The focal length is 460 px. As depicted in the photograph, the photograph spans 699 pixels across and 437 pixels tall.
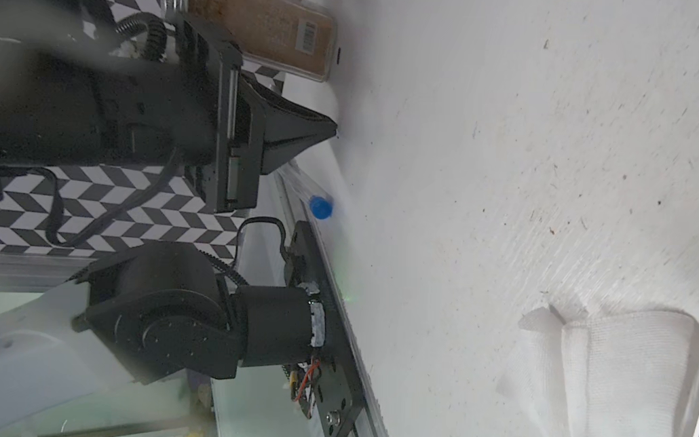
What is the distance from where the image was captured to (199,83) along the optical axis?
0.337 meters

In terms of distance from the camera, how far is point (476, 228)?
0.222 metres

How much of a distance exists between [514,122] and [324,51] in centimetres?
24.5

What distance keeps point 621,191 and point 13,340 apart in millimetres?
360

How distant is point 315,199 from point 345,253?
61 millimetres

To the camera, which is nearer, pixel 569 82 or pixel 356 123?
pixel 569 82

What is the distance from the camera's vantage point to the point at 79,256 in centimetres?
71.8

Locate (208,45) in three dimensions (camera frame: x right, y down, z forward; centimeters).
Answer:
(-7.7, -9.2, 32.3)

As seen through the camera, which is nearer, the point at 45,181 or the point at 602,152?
the point at 602,152

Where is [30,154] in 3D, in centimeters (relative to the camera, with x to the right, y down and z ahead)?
(-16.3, -2.7, 30.7)

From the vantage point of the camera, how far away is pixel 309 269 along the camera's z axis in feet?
1.373

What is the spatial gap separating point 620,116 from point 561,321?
0.074 metres

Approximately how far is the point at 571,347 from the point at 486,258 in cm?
6.9

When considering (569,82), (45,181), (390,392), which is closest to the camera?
(569,82)

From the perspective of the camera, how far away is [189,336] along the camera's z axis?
0.354 metres

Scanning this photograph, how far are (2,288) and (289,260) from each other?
1.447 ft

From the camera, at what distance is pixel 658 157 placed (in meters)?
0.135

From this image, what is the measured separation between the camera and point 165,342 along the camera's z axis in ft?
1.147

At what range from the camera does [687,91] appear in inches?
5.10

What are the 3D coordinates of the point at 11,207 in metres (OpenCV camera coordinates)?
(-0.369, -0.001, 0.651)

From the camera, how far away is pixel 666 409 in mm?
114

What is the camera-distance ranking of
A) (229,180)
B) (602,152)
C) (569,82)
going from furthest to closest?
(229,180)
(569,82)
(602,152)

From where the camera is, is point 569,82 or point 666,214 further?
point 569,82
